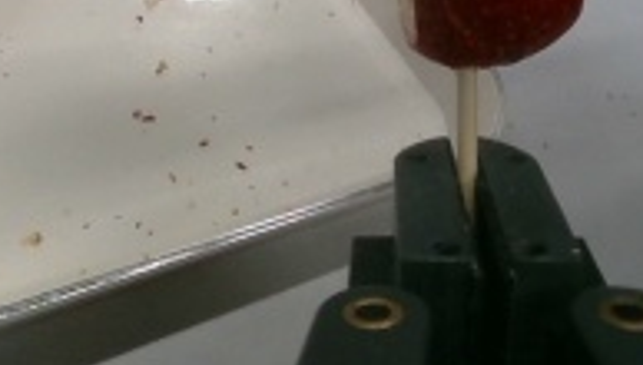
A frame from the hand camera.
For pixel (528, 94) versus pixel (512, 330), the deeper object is pixel (528, 94).
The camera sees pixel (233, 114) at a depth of 16.8 centimetres.
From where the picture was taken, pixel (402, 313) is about 6.9 centimetres away.
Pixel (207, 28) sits 18.4 centimetres from the camera.
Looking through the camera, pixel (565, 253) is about 7.2 centimetres away.
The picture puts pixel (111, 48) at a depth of 17.1 centimetres.
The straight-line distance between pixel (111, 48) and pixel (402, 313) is 12.4 centimetres.
